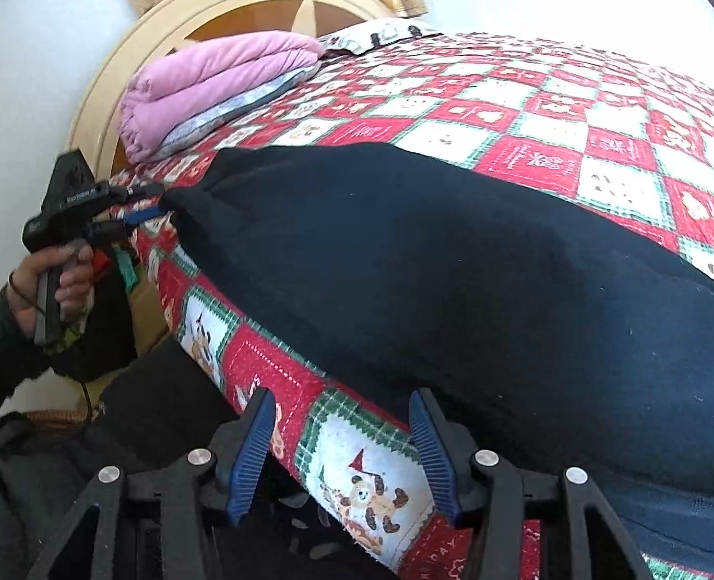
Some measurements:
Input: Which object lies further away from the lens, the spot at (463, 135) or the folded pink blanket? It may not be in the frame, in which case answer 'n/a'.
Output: The folded pink blanket
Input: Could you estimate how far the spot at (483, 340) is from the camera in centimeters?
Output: 13.8 centimetres
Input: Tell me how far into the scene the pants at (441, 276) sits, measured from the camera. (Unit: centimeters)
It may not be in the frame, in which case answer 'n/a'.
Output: 16.3 centimetres
